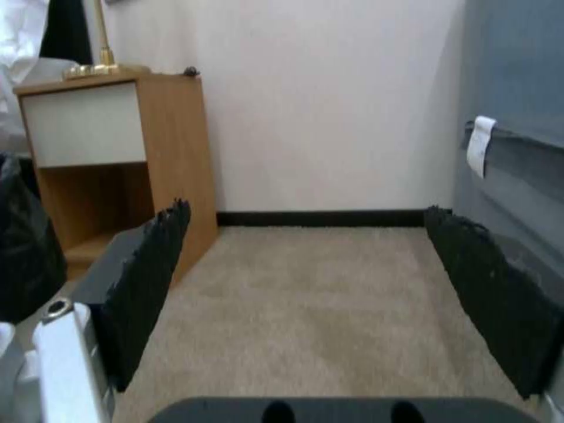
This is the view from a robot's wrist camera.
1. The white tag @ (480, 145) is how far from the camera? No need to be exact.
roughly 24 inches
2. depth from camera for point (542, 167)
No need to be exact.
roughly 17 inches
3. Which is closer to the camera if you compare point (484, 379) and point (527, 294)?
point (527, 294)
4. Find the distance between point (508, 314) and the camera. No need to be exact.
roughly 3 inches
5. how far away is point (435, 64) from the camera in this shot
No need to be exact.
roughly 35 inches
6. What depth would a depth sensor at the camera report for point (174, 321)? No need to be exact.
roughly 27 inches
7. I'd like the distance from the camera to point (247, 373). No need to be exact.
roughly 21 inches
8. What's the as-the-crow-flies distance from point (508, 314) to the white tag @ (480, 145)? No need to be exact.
roughly 26 inches
